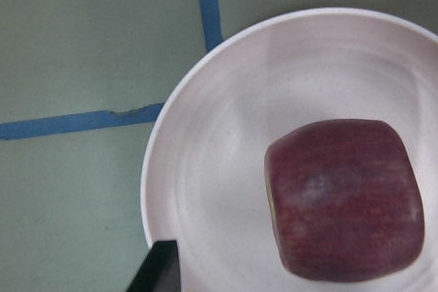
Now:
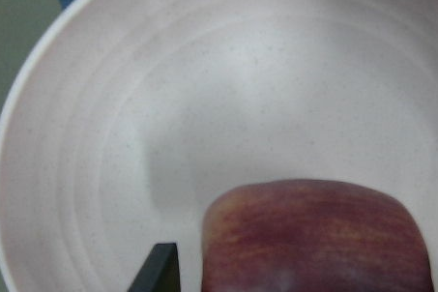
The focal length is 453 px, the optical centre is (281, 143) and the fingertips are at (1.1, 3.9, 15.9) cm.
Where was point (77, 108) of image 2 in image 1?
[204, 103]
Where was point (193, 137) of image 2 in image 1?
[271, 131]
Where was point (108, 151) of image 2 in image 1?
[215, 133]
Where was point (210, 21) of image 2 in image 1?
[296, 60]
